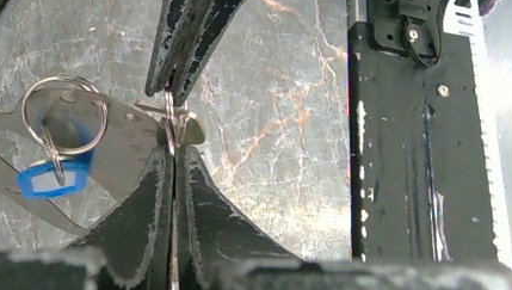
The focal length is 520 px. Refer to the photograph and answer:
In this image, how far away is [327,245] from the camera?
40.0cm

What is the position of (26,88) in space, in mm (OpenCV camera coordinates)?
(-168, -41, 358)

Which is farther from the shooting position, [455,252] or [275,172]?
[455,252]

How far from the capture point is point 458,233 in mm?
435

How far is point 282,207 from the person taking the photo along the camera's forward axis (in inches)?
15.64

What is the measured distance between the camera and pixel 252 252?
8.0 centimetres

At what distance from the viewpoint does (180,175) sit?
0.12 m

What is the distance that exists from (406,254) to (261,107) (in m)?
0.15

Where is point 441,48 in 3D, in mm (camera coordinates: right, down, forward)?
(162, -87, 480)

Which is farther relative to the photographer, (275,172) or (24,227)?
(275,172)

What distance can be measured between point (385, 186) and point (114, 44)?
241 mm

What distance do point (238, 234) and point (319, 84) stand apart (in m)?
0.36

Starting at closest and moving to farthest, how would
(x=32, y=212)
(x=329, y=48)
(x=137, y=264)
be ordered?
(x=137, y=264)
(x=32, y=212)
(x=329, y=48)

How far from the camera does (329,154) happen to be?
16.63 inches

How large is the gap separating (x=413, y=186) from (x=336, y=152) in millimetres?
67

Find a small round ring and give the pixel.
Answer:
(63, 117)

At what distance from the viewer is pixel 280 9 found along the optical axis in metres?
0.45

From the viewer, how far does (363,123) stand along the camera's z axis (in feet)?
1.44

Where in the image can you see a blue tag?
(47,178)
